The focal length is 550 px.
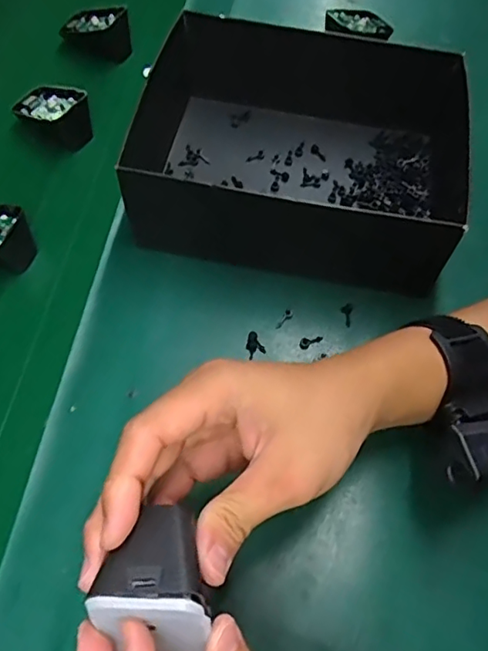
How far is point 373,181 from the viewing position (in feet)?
1.529

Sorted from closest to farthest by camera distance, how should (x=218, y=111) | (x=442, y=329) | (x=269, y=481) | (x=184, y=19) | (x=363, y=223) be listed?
(x=269, y=481)
(x=442, y=329)
(x=363, y=223)
(x=184, y=19)
(x=218, y=111)

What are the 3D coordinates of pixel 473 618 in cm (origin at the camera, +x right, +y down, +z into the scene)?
(13.4, 17.0, 32.0)

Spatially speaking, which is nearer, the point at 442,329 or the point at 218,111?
the point at 442,329

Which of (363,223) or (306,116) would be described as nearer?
(363,223)

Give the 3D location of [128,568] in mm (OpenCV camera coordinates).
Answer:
(-43, 91, 211)

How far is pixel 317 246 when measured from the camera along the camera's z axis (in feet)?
1.273

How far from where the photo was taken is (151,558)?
0.214 metres

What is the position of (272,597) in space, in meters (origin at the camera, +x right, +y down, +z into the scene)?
(0.016, 0.155, 0.318)

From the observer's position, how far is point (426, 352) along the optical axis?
29.9 centimetres

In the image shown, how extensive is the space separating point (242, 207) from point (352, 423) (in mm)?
169

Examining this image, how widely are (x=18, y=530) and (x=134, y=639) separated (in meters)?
0.159

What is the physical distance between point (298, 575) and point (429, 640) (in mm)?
82

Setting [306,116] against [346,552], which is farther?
[306,116]

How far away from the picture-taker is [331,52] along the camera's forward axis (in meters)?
0.449

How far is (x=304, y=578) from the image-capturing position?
32.5cm

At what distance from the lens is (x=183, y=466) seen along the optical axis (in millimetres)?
282

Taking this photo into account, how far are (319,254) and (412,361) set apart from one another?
0.129 metres

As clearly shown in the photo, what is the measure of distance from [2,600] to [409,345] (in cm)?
26.5

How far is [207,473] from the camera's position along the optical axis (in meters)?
0.284

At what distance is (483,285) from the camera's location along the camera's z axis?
424 mm

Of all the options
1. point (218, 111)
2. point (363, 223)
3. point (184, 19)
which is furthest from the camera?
point (218, 111)

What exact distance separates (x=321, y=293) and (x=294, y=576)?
0.644 ft
